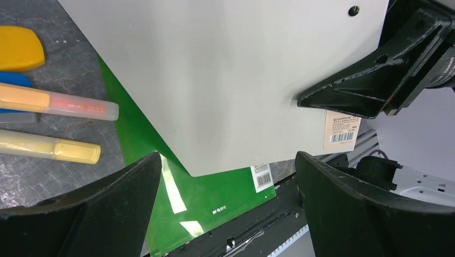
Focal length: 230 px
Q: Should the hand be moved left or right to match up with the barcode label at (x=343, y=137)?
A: right
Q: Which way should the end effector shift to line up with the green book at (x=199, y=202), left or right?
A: left
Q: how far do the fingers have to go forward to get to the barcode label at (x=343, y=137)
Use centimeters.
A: 9.6 centimeters
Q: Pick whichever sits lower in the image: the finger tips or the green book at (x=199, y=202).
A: the green book at (x=199, y=202)
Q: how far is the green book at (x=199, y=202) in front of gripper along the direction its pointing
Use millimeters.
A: 62 millimeters
